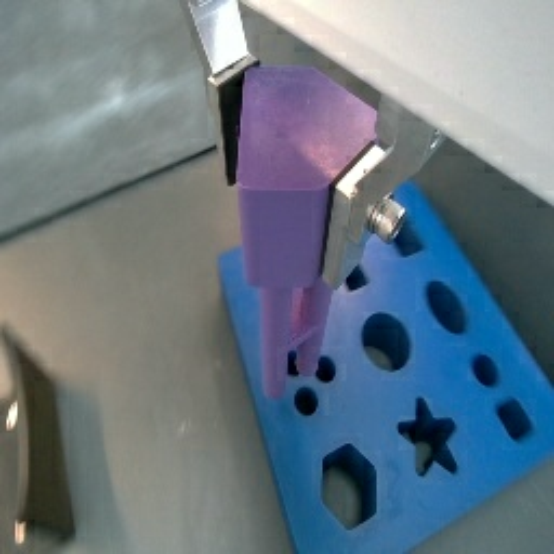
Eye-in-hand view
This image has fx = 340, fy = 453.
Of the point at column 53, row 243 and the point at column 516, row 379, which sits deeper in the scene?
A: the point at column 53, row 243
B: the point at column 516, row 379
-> A: the point at column 53, row 243
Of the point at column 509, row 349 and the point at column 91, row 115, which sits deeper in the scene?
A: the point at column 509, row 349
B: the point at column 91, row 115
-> B: the point at column 91, row 115
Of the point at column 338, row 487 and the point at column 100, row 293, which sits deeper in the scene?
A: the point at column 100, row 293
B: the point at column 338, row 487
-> A: the point at column 100, row 293
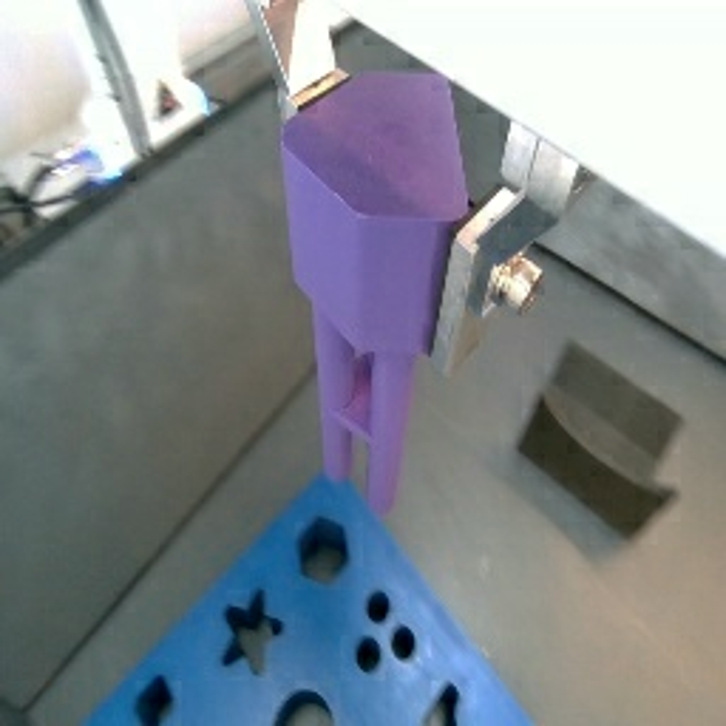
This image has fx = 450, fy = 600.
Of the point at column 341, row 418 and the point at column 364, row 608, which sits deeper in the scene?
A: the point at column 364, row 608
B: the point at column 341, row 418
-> A: the point at column 364, row 608
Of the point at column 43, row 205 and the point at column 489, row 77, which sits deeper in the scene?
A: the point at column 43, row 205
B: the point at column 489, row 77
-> A: the point at column 43, row 205
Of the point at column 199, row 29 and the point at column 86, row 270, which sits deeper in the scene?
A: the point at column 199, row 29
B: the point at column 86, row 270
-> A: the point at column 199, row 29
